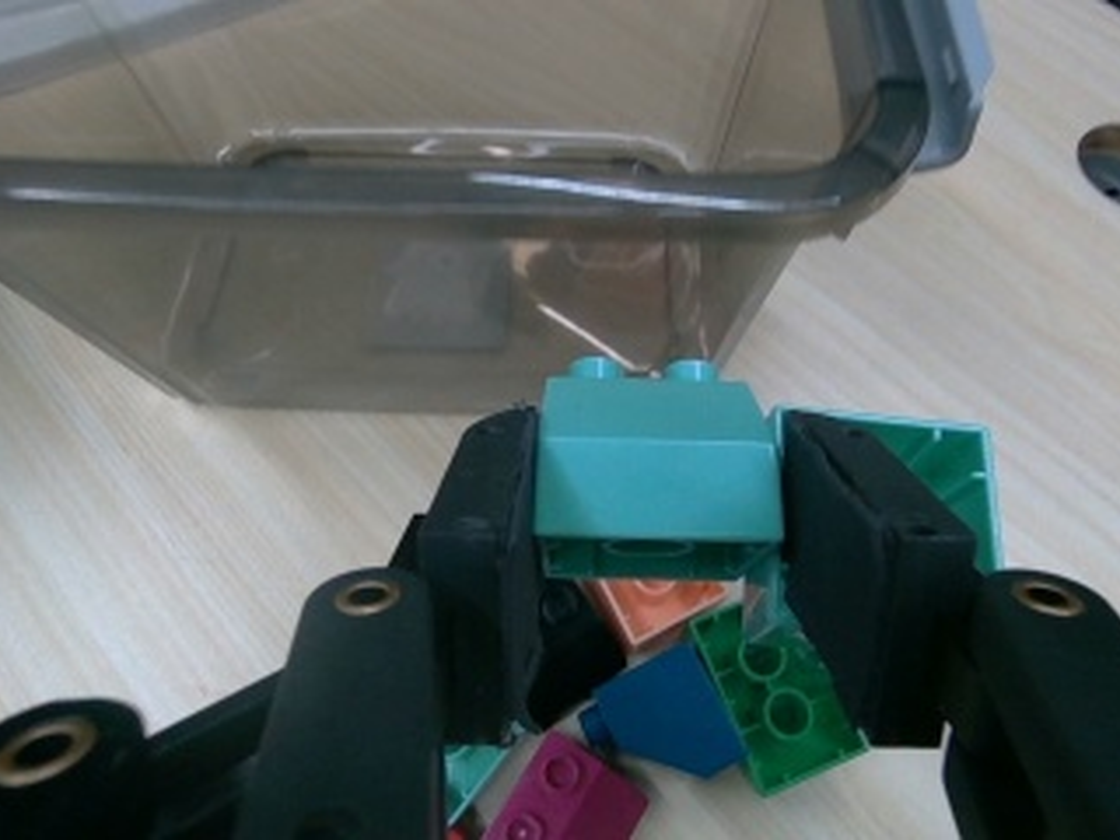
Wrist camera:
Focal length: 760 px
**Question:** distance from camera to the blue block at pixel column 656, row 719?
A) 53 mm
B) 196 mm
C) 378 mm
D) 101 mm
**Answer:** B

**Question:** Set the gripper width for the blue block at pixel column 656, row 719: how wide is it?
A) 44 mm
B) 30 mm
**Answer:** B

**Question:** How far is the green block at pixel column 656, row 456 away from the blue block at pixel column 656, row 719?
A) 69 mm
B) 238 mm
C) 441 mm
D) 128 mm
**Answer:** D

